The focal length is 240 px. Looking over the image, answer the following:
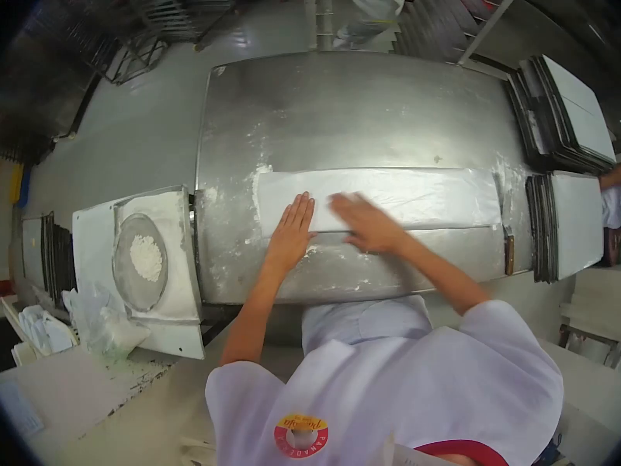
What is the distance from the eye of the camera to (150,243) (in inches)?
20.65

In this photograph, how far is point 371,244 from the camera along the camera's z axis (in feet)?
1.606

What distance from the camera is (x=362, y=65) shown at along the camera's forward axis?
0.504 m

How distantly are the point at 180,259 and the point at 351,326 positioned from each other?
44.0 centimetres

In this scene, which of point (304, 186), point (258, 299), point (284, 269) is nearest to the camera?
point (258, 299)

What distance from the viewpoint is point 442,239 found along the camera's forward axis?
1.691 ft

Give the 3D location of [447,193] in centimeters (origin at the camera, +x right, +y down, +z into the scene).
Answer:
(32.8, -9.5, 49.7)

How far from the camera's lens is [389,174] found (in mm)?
505

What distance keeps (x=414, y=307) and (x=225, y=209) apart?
0.511 meters

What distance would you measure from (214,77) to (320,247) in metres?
0.597

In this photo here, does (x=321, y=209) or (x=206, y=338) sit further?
(x=206, y=338)

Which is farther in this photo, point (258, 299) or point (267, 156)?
point (267, 156)

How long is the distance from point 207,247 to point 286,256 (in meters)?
0.215

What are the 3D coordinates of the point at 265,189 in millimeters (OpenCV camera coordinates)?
(-105, -101, 538)

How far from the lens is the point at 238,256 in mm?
539

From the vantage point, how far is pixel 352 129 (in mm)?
540

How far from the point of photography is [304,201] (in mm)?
513

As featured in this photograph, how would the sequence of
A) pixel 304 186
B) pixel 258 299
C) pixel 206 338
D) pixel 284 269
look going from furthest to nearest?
pixel 206 338 → pixel 304 186 → pixel 284 269 → pixel 258 299

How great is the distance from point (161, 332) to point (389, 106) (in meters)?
0.854

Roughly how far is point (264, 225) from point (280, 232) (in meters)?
0.057

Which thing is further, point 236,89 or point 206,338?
point 206,338

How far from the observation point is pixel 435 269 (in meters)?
0.401

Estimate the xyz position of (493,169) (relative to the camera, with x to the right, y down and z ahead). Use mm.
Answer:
(513, -178, 507)
